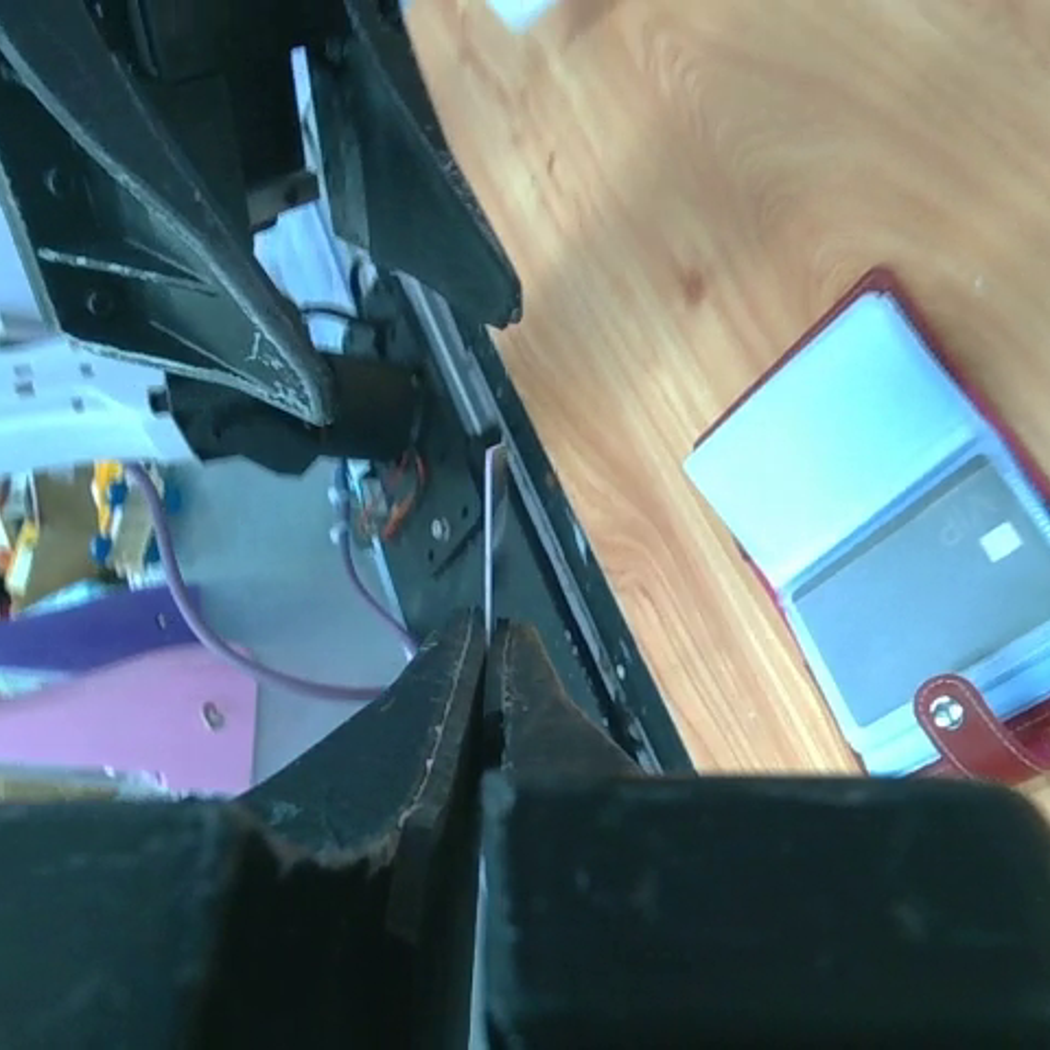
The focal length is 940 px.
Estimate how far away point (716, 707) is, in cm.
37.7
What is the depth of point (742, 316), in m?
0.377
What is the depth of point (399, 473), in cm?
56.6
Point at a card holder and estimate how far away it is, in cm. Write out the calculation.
Pixel: (972, 628)
Edge pixels: (799, 641), (1036, 464)
Size in the image = sqrt((1036 - 799)^2 + (641 - 464)^2) = 296 px
Actual size: about 9.6 cm
Distance from the camera = focal length * actual size / size in the image = 940 * 9.6 / 296 = 30.5 cm
